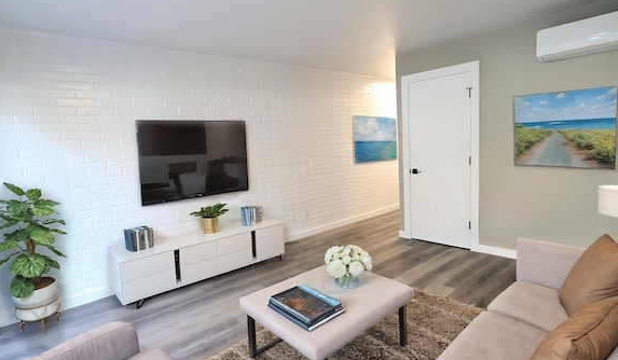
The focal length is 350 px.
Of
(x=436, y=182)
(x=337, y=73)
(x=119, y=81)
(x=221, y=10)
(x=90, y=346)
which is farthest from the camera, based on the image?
(x=337, y=73)

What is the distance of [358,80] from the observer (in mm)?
5666

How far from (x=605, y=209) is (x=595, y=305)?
143 cm

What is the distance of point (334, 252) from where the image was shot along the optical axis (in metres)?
2.21

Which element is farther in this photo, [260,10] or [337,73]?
[337,73]

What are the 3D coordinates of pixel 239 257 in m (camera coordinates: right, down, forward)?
(-0.74, 0.82, 3.72)

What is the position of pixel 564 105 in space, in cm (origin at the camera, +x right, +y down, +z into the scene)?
(237, -69, 329)

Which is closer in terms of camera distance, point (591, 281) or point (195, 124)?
point (591, 281)

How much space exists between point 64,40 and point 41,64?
28cm

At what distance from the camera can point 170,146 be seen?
3.61 metres

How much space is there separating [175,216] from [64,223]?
3.34ft

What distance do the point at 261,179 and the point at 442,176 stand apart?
7.38 ft

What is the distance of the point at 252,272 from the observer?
378 cm

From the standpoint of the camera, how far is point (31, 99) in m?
2.90

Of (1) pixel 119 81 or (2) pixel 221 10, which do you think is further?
(1) pixel 119 81

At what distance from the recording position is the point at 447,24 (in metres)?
3.36

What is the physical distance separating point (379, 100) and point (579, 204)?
347 centimetres

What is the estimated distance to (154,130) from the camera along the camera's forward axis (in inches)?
138

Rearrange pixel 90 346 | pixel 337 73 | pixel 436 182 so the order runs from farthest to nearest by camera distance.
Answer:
pixel 337 73, pixel 436 182, pixel 90 346

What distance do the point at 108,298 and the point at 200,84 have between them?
2.35 meters

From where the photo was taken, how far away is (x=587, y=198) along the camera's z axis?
3.27 meters

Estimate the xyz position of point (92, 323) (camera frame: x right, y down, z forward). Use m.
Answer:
(-1.75, 1.16, 2.81)

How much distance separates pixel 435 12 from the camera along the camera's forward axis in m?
3.03
